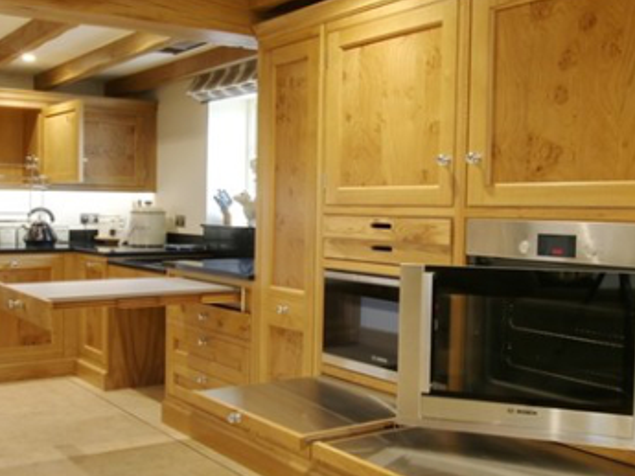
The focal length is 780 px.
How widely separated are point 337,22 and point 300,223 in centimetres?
78

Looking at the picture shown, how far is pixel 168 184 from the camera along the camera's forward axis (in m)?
5.56

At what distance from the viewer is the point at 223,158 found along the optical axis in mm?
5108

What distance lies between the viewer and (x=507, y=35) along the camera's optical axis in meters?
2.29

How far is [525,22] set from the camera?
2237mm

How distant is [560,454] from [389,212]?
0.95 metres

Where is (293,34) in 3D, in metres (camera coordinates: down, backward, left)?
(-0.82, -3.13, 0.10)

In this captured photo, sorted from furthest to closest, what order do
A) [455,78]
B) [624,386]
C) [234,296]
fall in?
1. [234,296]
2. [455,78]
3. [624,386]

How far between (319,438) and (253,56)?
104 inches

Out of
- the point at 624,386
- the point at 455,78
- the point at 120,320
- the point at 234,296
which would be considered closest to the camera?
the point at 624,386

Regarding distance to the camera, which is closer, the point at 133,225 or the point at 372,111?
the point at 372,111

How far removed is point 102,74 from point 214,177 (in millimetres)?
1361

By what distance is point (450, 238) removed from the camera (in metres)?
2.46

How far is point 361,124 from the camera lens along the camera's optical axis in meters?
2.78

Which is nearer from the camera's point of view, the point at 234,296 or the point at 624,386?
the point at 624,386

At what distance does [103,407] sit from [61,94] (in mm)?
2301

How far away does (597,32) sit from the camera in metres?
2.07

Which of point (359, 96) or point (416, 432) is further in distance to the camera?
point (359, 96)

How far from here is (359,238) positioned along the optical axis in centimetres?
279

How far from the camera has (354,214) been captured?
2.81 meters

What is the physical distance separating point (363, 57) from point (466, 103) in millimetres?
531

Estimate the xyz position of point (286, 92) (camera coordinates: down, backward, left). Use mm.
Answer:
(-593, -3183, 130)

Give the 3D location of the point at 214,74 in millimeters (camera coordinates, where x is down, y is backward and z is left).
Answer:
(-983, -4664, 622)
